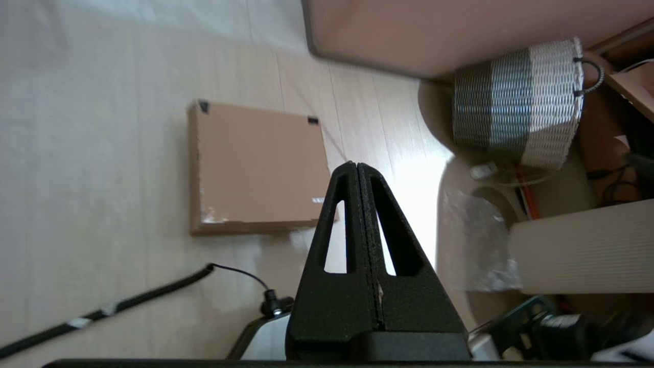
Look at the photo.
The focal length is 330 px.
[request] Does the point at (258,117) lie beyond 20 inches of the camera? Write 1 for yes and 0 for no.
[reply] 1
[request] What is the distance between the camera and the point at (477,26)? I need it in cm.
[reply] I'd estimate 113.5 centimeters.
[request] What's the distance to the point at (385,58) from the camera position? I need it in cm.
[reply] I'd estimate 122.2 centimeters.
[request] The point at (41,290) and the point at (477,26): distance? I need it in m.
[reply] Approximately 1.421 meters.
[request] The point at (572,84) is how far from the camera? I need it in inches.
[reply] Estimated at 44.5 inches.
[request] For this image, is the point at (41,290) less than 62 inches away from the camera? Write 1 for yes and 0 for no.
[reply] 1
